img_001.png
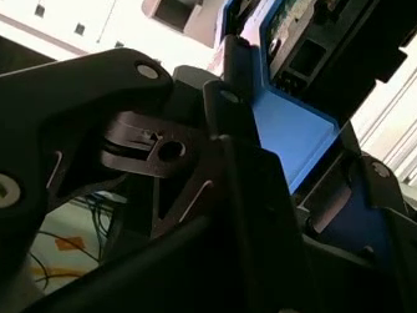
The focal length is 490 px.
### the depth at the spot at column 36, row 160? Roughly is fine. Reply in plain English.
Looks like 0.08m.

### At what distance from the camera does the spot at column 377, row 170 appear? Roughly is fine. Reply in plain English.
Depth: 0.13m.

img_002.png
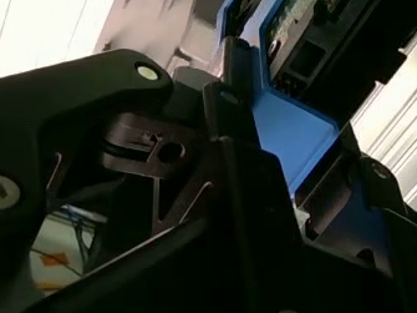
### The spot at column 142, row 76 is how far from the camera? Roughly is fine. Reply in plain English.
It's roughly 0.11m from the lens.

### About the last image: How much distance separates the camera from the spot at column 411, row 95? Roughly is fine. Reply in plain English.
That's 0.50m.

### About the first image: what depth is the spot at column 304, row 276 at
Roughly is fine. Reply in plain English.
Somewhere near 0.08m.

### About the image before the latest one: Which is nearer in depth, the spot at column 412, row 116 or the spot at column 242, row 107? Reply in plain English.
The spot at column 242, row 107 sits closer.

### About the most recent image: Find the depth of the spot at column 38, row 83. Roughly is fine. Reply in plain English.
0.09m.

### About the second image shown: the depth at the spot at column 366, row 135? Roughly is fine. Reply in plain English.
About 0.53m from the camera.

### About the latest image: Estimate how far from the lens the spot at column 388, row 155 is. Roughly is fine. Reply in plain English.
That's 0.54m.

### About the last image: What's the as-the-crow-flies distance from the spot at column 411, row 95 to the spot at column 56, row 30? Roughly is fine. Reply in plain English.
About 0.36m.

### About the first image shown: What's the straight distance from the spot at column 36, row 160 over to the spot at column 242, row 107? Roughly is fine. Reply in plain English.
Best guess: 0.05m.

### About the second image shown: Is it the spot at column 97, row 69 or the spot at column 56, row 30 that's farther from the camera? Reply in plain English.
The spot at column 56, row 30, it's more distant.

